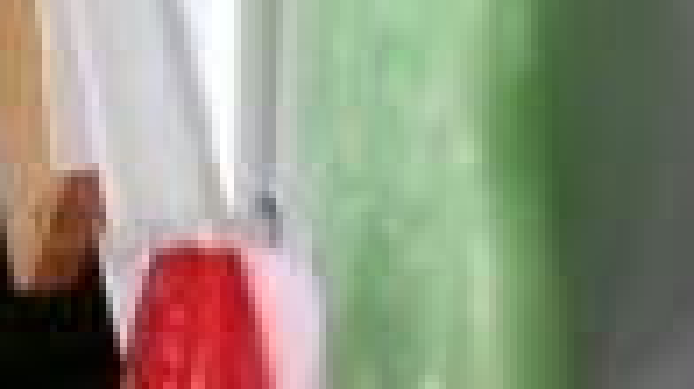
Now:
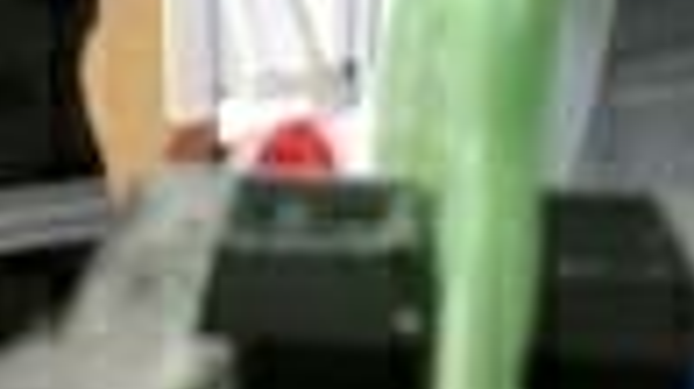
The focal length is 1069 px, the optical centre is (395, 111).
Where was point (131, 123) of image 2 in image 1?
[22, 132]
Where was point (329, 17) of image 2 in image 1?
[231, 143]
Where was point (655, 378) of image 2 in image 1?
out of view
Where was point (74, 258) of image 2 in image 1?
hidden
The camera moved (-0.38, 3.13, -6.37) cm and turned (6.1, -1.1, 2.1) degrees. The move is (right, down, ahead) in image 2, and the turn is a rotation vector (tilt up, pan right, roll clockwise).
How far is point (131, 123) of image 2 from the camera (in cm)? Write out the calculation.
Same point in image 1: (22, 132)
Lens distortion: small
Without the rotation = (22, 132) rotated by (-6.1, 1.1, -2.1) degrees = (45, 259)
Parallax in y = 259 - 123 = 136 px
Pixels from centre = 259 - 111 = 148 px
Depth = (focal length × move down - pixels from centre × move ahead) / parallax = (1069 × 3.13 - 148 × (-6.37)) / 136 = (3345.97 - (-942.76)) / 136 = 4288.73 / 136 = 31.5 cm
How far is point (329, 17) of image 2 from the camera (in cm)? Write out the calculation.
Same point in image 1: (231, 143)
Lens distortion: small
Without the rotation = (231, 143) rotated by (-6.1, 1.1, -2.1) degrees = (254, 263)
Parallax in y = 263 - 17 = 246 px
Pixels from centre = 263 - 111 = 152 px
Depth = (focal length × move down - pixels from centre × move ahead) / parallax = (1069 × 3.13 - 152 × (-6.37)) / 246 = (3345.97 - (-968.24)) / 246 = 4314.21 / 246 = 17.5 cm
